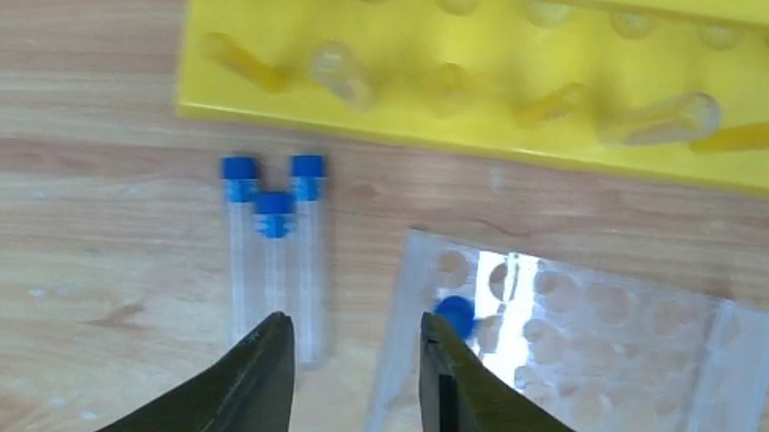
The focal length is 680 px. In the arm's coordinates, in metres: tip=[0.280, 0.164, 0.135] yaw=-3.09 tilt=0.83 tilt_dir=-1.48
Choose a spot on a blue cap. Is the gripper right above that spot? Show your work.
Blue cap: pixel (239, 167)
Going straight down, the gripper lands at: (385, 280)
Offset right in the image ≈ -0.055 m
Offset up in the image ≈ 0.044 m
Image right, in the arm's axes = (cos(yaw), sin(yaw)) = (cos(-3.09), sin(-3.09)) = (-0.999, -0.052)
Image up, in the arm's axes = (-sin(yaw), cos(yaw)) = (0.052, -0.999)
Move = offset right × image right + offset up × image up = -0.055 × (-0.999, -0.052) + 0.044 × (0.052, -0.999) = (0.057, -0.041) m
Goal = tip + move = (0.280, 0.164) + (0.057, -0.041) = (0.337, 0.123) m
Length of the move = √(0.057² + (-0.041)²) = 0.070 m
Lined up (within 0.02 m)? 0.070 ≥ 0.02, so no
